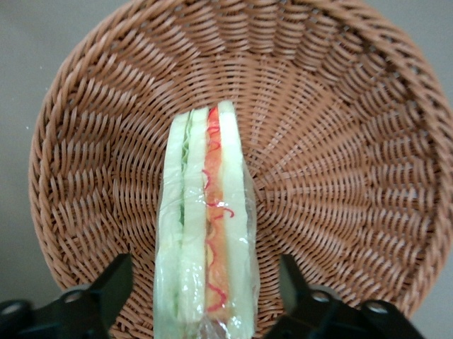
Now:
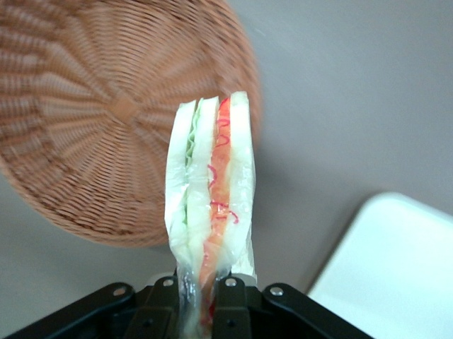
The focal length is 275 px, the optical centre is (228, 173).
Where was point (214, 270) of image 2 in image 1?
moved
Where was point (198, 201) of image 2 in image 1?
moved
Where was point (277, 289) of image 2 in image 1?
on the gripper
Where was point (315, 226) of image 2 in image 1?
out of view
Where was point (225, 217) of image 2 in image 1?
moved
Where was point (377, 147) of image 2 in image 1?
out of view
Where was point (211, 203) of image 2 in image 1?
moved
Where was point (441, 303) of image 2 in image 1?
out of view
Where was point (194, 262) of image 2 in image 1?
moved
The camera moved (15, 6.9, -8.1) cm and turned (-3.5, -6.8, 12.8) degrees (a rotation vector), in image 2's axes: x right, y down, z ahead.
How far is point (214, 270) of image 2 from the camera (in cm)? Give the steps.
In image 1: it moved, so can't triangulate
Depth ≈ 12.4 cm
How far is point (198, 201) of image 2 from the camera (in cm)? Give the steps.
In image 1: it moved, so can't triangulate
Depth ≈ 14.3 cm
